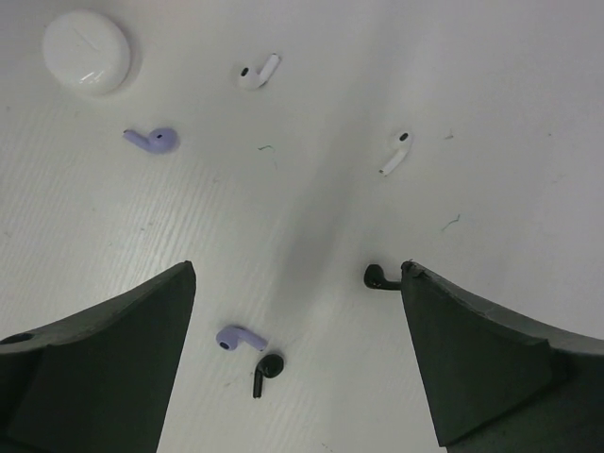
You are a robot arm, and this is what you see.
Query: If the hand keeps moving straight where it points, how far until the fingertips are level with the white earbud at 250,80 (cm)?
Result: 13.8
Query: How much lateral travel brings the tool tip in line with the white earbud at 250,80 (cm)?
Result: 3.0 left
